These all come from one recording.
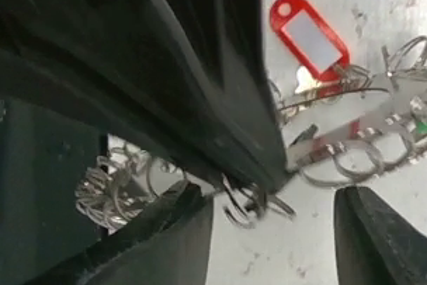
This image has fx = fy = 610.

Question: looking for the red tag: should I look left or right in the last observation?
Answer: right

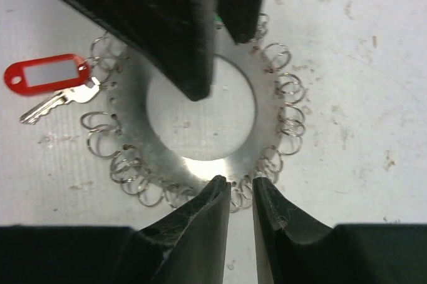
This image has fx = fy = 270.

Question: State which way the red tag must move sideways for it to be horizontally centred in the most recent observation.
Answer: right

